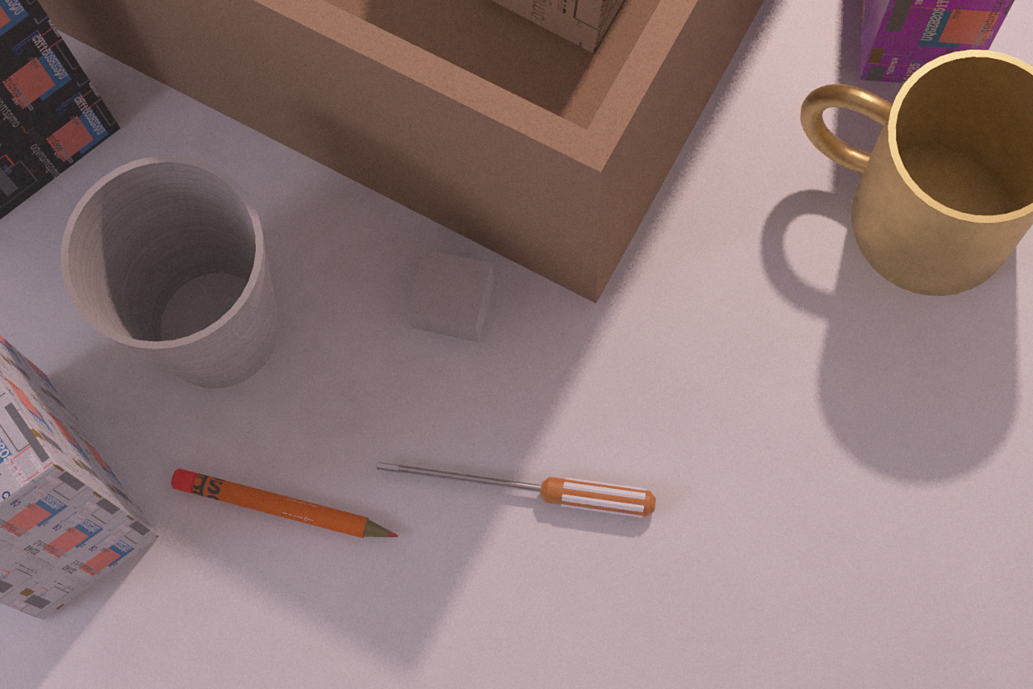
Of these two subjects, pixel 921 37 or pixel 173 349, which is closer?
pixel 173 349

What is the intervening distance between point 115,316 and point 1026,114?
402mm

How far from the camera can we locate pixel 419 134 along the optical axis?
0.73 metres

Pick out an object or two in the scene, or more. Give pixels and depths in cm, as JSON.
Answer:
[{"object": "pen", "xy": [278, 504], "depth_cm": 79.1}]

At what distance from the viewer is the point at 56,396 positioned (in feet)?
2.62

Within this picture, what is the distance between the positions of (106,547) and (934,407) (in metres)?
0.37

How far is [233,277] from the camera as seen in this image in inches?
32.54

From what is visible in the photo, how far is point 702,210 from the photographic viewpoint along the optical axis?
0.83 metres

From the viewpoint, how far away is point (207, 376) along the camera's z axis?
2.560 ft

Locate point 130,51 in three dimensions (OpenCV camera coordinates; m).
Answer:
(-0.183, -0.139, 0.836)

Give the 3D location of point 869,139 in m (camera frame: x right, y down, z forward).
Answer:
(0.168, -0.097, 0.838)

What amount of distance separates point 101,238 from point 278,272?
0.11 meters

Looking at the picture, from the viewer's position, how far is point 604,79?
848 mm

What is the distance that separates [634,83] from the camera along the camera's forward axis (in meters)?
0.67

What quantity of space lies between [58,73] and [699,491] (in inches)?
13.35

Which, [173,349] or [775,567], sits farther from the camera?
[775,567]

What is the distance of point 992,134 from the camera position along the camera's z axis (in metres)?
0.80

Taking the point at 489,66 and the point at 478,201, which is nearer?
the point at 478,201
